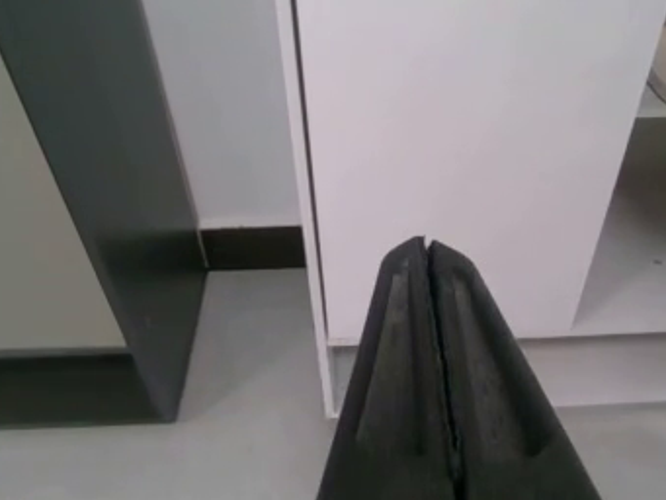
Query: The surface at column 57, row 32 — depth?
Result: The surface at column 57, row 32 sits about 52.2 centimetres away.
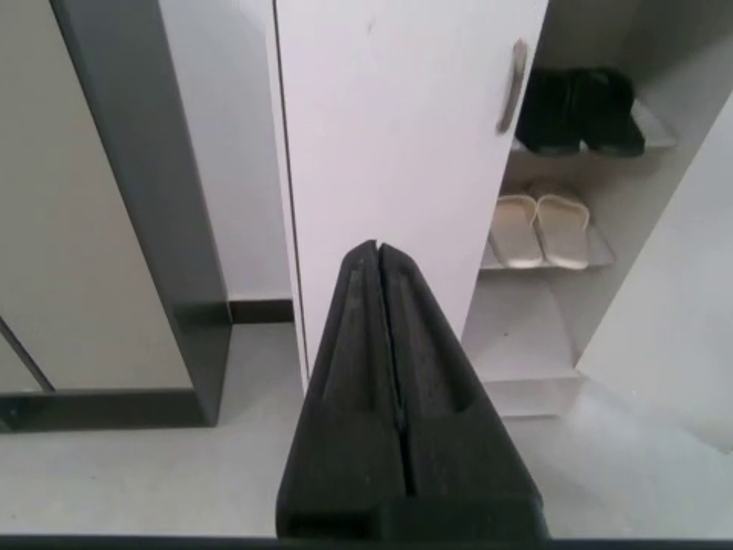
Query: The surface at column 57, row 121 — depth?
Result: The surface at column 57, row 121 sits about 50.6 centimetres away.
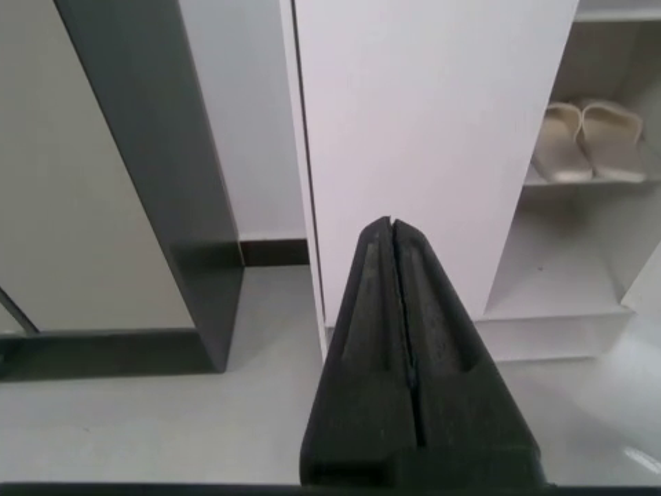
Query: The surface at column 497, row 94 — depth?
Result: The surface at column 497, row 94 sits about 44.5 centimetres away.
